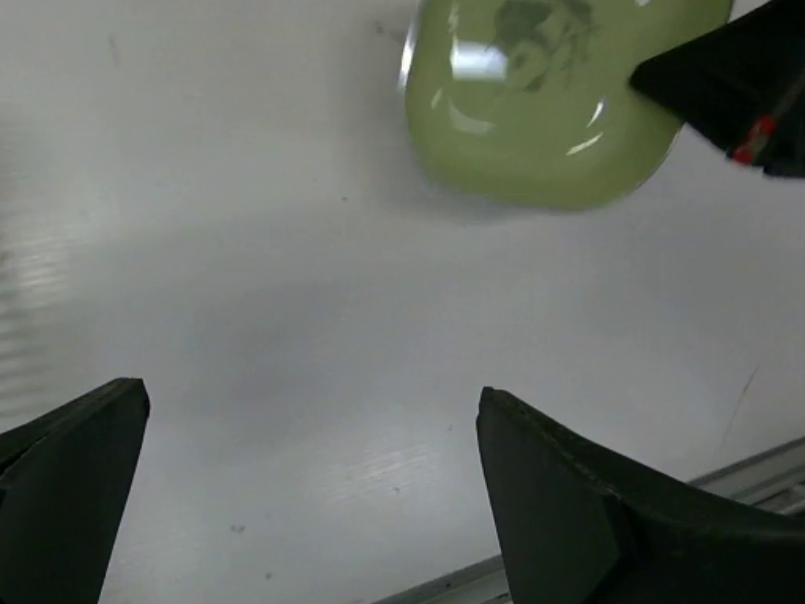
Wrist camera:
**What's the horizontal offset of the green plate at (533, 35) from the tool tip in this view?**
10.9 cm to the right

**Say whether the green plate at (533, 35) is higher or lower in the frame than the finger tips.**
higher

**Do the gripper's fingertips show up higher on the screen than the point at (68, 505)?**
yes

